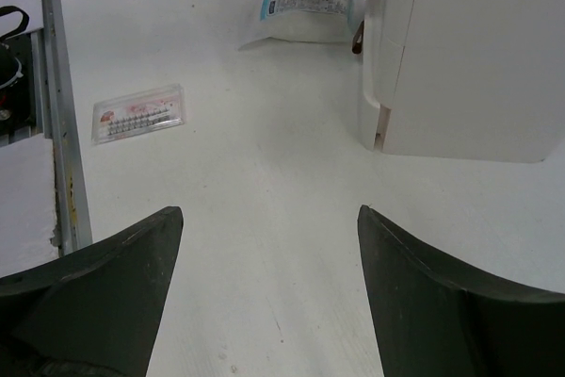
left shift needed to align gripper with the blue-print sachet at (x=303, y=6)? (yes/no)
=> no
Which way must you shift to be aligned with the drawer box at (x=473, y=48): left or right?
=> Right, judging by the image.
Give the along-axis distance from the fingertip plane to the blue-print sachet at (x=303, y=6). A rough figure will do.
=> It's 0.40 meters.
What's the distance to the drawer box at (x=473, y=48) from the camera position? A rough figure will do.
=> 0.28 meters from the camera.
